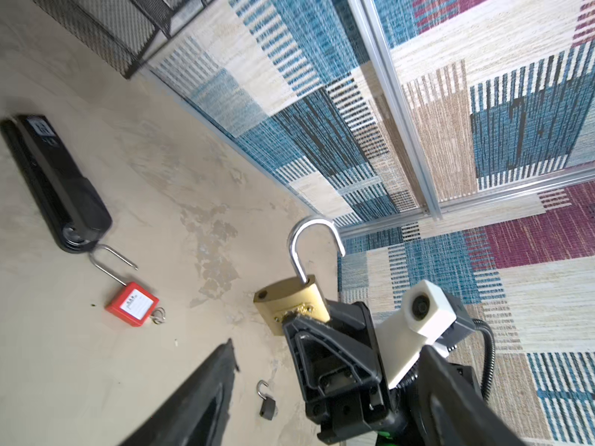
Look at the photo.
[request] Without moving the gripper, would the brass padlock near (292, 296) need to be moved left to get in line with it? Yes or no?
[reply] no
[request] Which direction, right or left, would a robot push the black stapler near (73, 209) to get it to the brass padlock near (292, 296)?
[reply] right
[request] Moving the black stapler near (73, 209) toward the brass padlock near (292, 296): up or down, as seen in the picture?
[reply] down
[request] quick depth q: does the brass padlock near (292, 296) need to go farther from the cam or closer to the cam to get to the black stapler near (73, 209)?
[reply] farther
